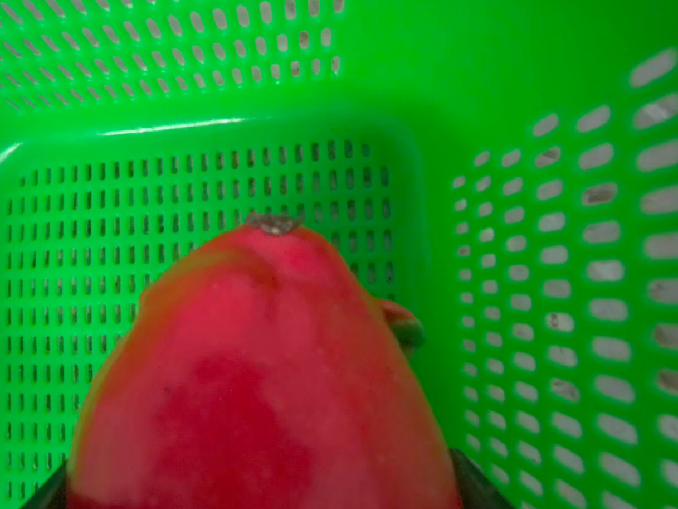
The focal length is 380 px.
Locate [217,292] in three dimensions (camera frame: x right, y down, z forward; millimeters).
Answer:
(-23, 7, 67)

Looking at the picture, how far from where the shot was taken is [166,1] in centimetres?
10.1

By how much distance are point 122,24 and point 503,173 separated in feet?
0.394

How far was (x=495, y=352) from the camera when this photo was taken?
0.393 ft

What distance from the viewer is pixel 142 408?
6.0cm

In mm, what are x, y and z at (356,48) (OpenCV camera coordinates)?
(5, -64, 129)

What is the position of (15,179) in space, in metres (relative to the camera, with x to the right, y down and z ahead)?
(-0.145, -0.032, 0.142)

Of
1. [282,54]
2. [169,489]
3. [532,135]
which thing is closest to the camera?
[169,489]

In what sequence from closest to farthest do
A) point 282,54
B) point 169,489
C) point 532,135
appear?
1. point 169,489
2. point 532,135
3. point 282,54

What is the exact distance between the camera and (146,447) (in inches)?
2.27

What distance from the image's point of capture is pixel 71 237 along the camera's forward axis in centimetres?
14.2

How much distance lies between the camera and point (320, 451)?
61 millimetres

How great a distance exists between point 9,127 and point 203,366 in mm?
154

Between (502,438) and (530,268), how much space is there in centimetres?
4.7

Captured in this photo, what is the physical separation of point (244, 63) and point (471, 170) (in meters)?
0.082

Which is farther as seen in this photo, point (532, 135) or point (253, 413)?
point (532, 135)

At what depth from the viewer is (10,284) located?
0.460 feet

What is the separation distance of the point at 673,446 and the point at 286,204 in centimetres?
11.7

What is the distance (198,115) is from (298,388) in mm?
122

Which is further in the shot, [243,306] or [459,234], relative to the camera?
[459,234]

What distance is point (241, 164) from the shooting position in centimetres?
14.9

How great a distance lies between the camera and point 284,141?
0.151 m

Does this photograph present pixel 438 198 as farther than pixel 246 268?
Yes
